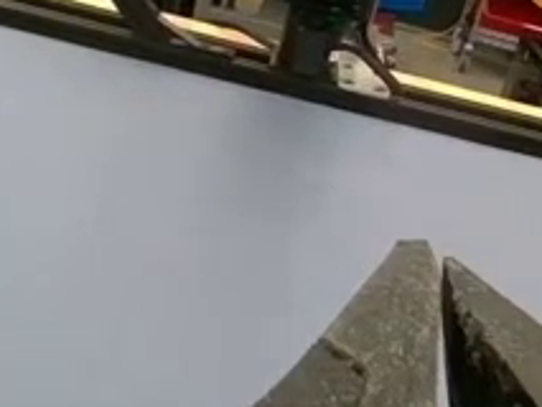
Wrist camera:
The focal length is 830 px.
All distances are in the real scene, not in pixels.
Query: Please determine how far apart pixel [263, 52] and pixel [26, 281] are.
Result: Around 40.5 centimeters
Query: Please determine how far apart pixel [489, 181] and pixel [339, 265] are.
Result: Around 20.9 centimeters
Query: Please determine how far apart pixel [349, 372] and pixel [189, 128] are.
Result: Around 53.5 centimeters
Query: If I'm looking through this camera, how far away is pixel [349, 372]?
Result: Around 7.0 centimeters
Query: i need the depth for pixel [339, 265]
Result: Around 47.4 centimeters
Query: depth of pixel [263, 52]
Result: Around 74.9 centimeters
